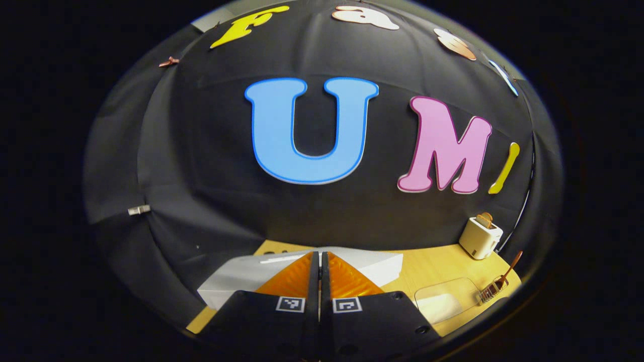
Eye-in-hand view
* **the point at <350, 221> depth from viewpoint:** 485 millimeters.
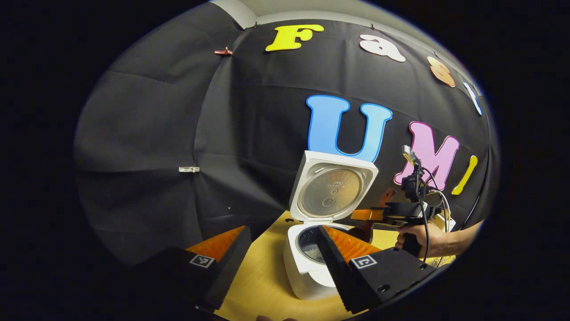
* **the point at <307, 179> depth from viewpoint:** 351 millimeters.
